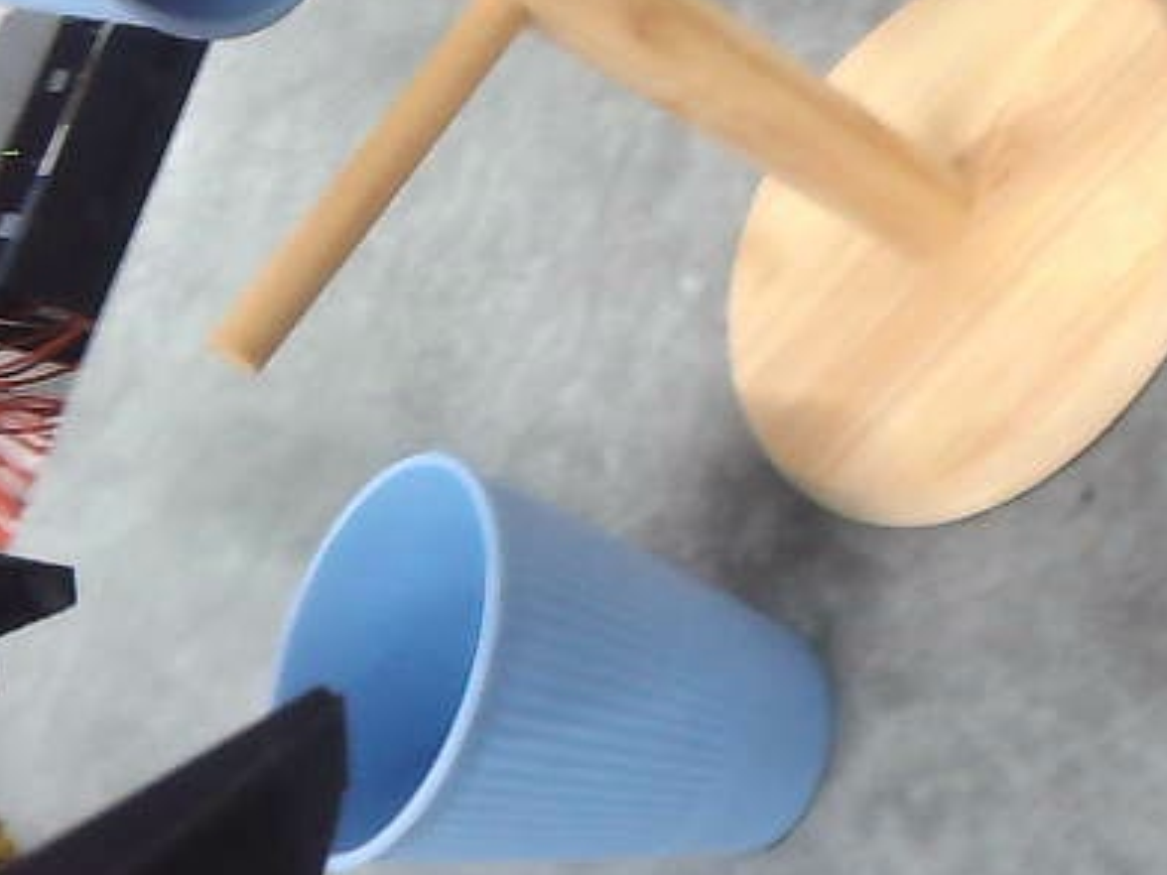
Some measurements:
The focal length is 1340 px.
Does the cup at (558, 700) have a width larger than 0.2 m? No.
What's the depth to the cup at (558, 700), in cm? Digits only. 25.9
